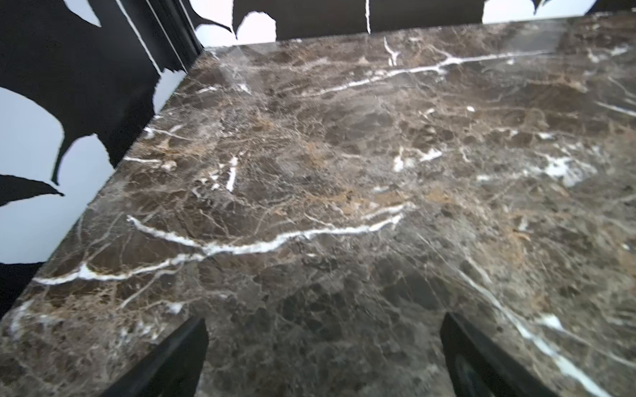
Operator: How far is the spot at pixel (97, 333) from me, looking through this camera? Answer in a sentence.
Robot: From where the picture was taken, the spot at pixel (97, 333) is about 15.8cm away.
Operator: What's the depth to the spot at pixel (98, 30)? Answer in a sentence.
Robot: The spot at pixel (98, 30) sits 28.5cm from the camera.
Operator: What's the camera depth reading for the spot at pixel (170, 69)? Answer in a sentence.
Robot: The z-distance from the camera to the spot at pixel (170, 69) is 38.1cm.
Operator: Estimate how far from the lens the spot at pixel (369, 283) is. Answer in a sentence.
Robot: The spot at pixel (369, 283) lies at roughly 15.3cm from the camera.
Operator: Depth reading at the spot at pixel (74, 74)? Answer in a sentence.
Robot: The range from the camera to the spot at pixel (74, 74) is 26.4cm.
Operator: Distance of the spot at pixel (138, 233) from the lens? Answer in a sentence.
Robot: The spot at pixel (138, 233) is at a depth of 19.7cm.
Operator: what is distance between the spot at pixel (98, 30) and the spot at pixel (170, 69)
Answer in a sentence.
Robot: Measured point to point, the spot at pixel (98, 30) and the spot at pixel (170, 69) are 10.0cm apart.
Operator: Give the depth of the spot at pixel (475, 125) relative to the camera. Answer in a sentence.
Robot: The camera sees the spot at pixel (475, 125) at a depth of 21.4cm.
